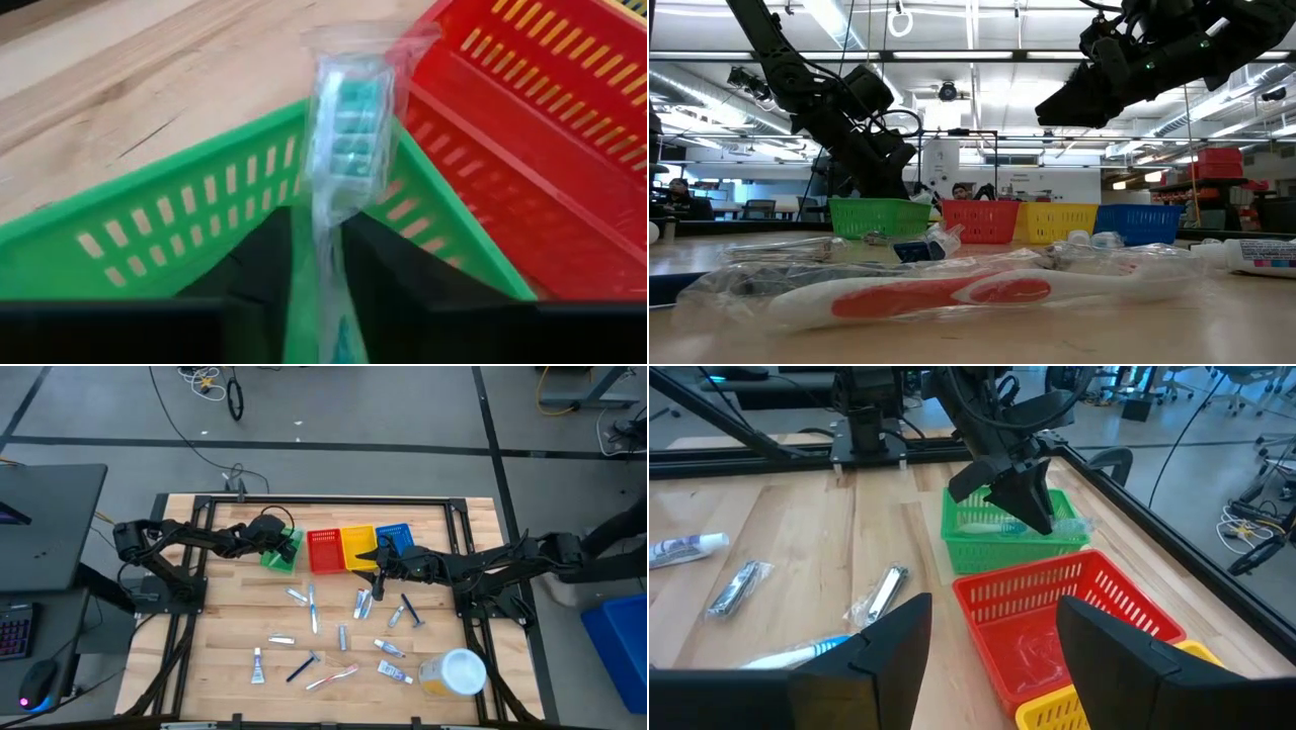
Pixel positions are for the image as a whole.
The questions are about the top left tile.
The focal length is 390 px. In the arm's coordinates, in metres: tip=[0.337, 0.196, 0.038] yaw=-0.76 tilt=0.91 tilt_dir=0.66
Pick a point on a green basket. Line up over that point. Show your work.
Green basket: at (198, 229)
Where the gripper would land: (319, 227)
Offset right in the image ≈ -0.035 m
Offset up in the image ≈ 0.007 m
Image right, in the arm's axes = (cos(yaw), sin(yaw)) = (cos(-0.76), sin(-0.76)) = (0.725, -0.689)
Image up, in the arm's axes = (-sin(yaw), cos(yaw)) = (0.689, 0.725)
Move = offset right · image right + offset up · image up = -0.035 · (0.725, -0.689) + 0.007 · (0.689, 0.725) = (-0.021, 0.029) m
Goal = tip + move = (0.337, 0.196) + (-0.021, 0.029) = (0.316, 0.225) m
Length of the move = √((-0.021)² + 0.029²) = 0.036 m
Already lined up (within 0.02 m)? 0.036 ≥ 0.02, so no
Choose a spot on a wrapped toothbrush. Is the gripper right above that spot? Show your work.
Wrapped toothbrush: at (346, 132)
Where the gripper would land: (319, 227)
Offset right in the image ≈ 0.002 m
Offset up in the image ≈ 0.018 m
Image right, in the arm's axes = (cos(yaw), sin(yaw)) = (cos(-0.76), sin(-0.76)) = (0.725, -0.689)
Image up, in the arm's axes = (-sin(yaw), cos(yaw)) = (0.689, 0.725)
Move = offset right · image right + offset up · image up = 0.002 · (0.725, -0.689) + 0.018 · (0.689, 0.725) = (0.014, 0.012) m
Goal = tip + move = (0.337, 0.196) + (0.014, 0.012) = (0.351, 0.208) m
Length of the move = √(0.014² + 0.012²) = 0.018 m
Lined up (within 0.02 m)? 0.018 < 0.02, so yes
